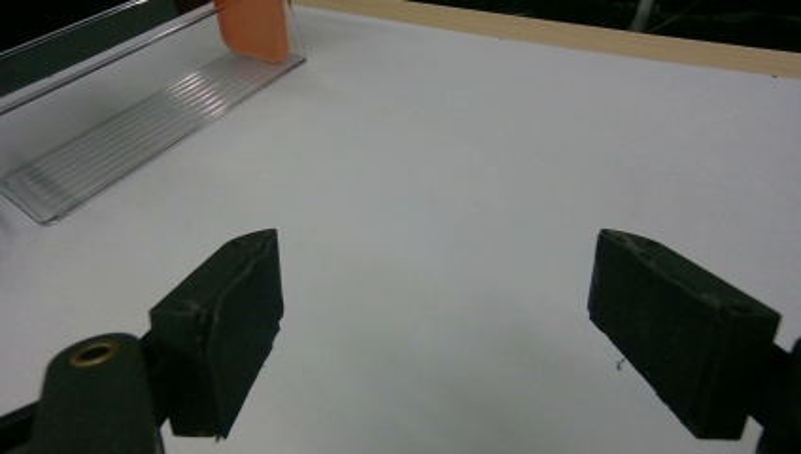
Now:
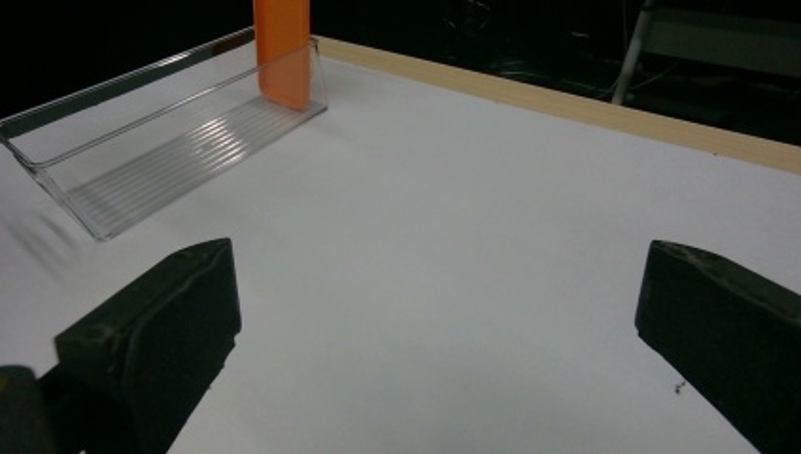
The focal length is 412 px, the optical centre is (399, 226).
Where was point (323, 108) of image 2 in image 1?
[302, 60]
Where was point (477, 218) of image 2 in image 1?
[482, 171]
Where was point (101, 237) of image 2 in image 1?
[44, 221]
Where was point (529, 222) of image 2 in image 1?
[547, 172]
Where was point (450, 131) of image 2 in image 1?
[447, 74]
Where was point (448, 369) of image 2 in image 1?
[452, 360]
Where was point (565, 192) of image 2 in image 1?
[589, 133]
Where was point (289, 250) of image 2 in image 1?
[259, 223]
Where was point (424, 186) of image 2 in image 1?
[417, 138]
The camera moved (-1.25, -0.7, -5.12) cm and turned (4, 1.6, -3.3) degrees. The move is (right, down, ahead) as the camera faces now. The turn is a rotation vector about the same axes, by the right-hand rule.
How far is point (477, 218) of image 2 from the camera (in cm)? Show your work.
In image 1: (482, 171)
Lens distortion: small
Without the rotation = (482, 171) rotated by (-4, -1.6, 3.3) degrees = (472, 205)
Parallax in y = 205 - 218 = -13 px
Pixels from centre = 205 - 226 = -21 px
Depth = (focal length * move down - pixels from centre * move ahead) / parallax = (412 * (-0.7) - (-21) * (-5.12)) / (-13) = (-288.4 - 107.52) / (-13) = -395.92 / (-13) = 30.5 cm
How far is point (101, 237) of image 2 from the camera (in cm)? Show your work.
In image 1: (44, 221)
Lens distortion: small
Without the rotation = (44, 221) rotated by (-4, -1.6, 3.3) degrees = (24, 229)
Parallax in x = 24 - 101 = -77 px
Pixels from centre = 24 - 399 = -375 px
Depth = (focal length * move right - pixels from centre * move ahead) / parallax = (412 * (-1.25) - (-375) * (-5.12)) / (-77) = (-515 - 1920) / (-77) = -2435 / (-77) = 31.6 cm
